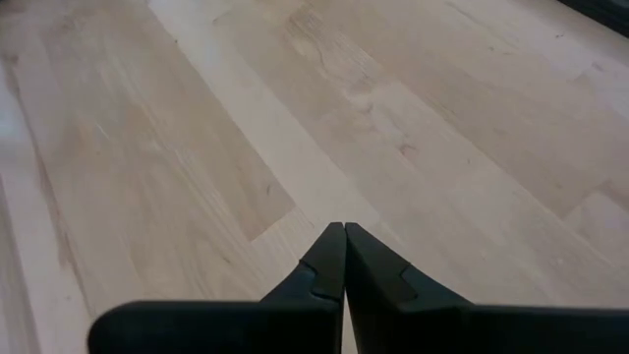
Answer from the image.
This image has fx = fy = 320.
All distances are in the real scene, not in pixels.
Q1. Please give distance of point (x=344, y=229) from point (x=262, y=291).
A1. about 163 millimetres

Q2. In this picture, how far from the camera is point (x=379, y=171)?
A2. about 259 millimetres

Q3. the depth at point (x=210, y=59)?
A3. about 344 millimetres

